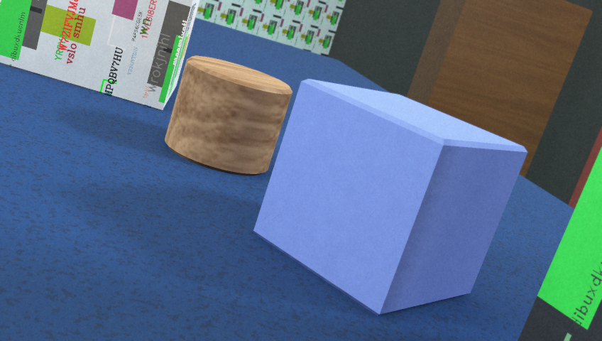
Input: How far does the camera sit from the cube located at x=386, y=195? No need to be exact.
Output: about 189 millimeters
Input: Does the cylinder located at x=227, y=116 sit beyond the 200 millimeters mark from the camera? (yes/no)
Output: yes
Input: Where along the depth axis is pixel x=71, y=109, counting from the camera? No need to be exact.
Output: about 291 millimeters
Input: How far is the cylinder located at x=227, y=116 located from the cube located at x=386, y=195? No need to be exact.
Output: about 95 millimeters
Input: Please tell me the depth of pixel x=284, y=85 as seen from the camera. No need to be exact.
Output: about 286 millimeters
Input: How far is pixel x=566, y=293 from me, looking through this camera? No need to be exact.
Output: about 162 millimeters
